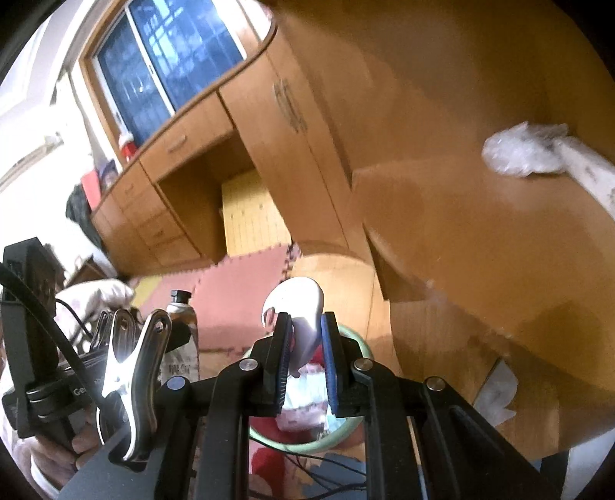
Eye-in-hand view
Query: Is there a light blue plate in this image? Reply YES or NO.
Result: NO
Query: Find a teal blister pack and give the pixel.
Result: not visible
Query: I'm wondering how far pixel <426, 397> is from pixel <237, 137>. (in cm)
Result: 138.9 cm
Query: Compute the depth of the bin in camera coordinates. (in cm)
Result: 25.5 cm
